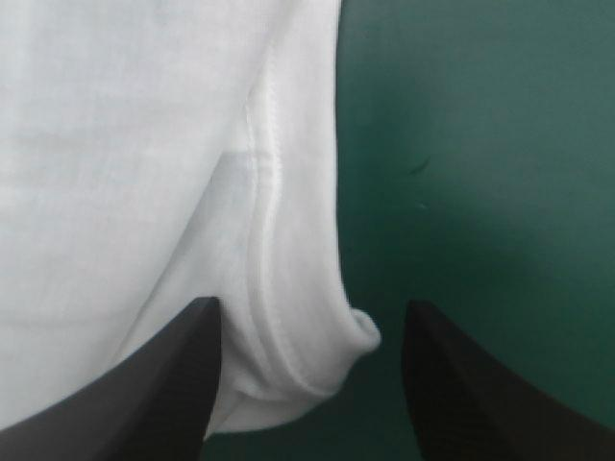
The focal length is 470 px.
Question: Depth estimate for point (601,36), please. Tell me briefly.
Answer: Roughly 119 millimetres from the viewpoint.

Question: Next, the distance between point (574,331) and point (573,424). Tell me briefly.
Answer: ~76 millimetres

Question: How far is point (573,424) from where the picture was taken? Tell me briefly.
Answer: Looks like 69 millimetres.

Question: How far from the camera would you say point (147,14) is? Answer in a sentence.
Answer: That's 121 millimetres.

Question: I'm checking: point (574,331) further than 60 millimetres from the camera? Return a boolean.
Answer: true

Question: how far away is point (261,376) from the camera in this shot
Tell me briefly.
Answer: About 133 millimetres from the camera.

